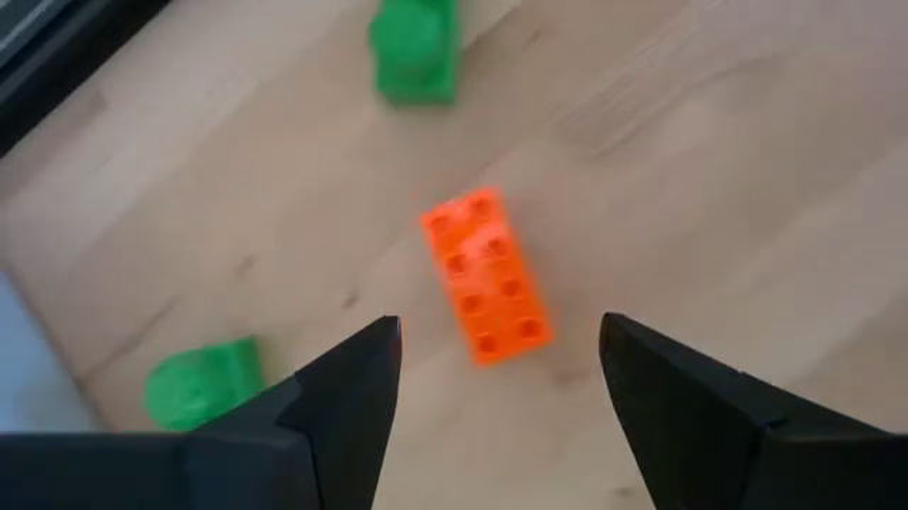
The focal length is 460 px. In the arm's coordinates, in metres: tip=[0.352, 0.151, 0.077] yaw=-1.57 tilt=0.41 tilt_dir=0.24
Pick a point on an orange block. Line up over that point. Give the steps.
Orange block: at (490, 288)
Where the gripper would land: (502, 319)
Error right in the image ~ -0.004 m
Error up in the image ~ 0.011 m
Image right, in the arm's axes = (cos(yaw), sin(yaw)) = (cos(-1.57), sin(-1.57)) = (0.001, -1.000)
Image up, in the arm's axes = (-sin(yaw), cos(yaw)) = (1.000, 0.001)
Move = error right * image right + error up * image up = -0.004 * (0.001, -1.000) + 0.011 * (1.000, 0.001) = (0.011, 0.004) m
New position = tip + move = (0.352, 0.151) + (0.011, 0.004) = (0.363, 0.155) m
Length of the move = sqrt(0.011**2 + 0.004**2) = 0.012 m
Lined up before the move (within 0.02 m)? 0.012 < 0.02, so yes
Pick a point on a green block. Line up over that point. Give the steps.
Green block: at (203, 381)
Where the gripper would land: (502, 319)
Error right in the image ~ -0.115 m
Error up in the image ~ -0.026 m
Image right, in the arm's axes = (cos(yaw), sin(yaw)) = (cos(-1.57), sin(-1.57)) = (0.001, -1.000)
Image up, in the arm's axes = (-sin(yaw), cos(yaw)) = (1.000, 0.001)
Move = error right * image right + error up * image up = -0.115 * (0.001, -1.000) + (-0.026) * (1.000, 0.001) = (-0.026, 0.115) m
New position = tip + move = (0.352, 0.151) + (-0.026, 0.115) = (0.326, 0.266) m
Length of the move = sqrt((-0.026)**2 + 0.115**2) = 0.118 m
Lined up before the move (within 0.02 m)? 0.118 >= 0.02, so no
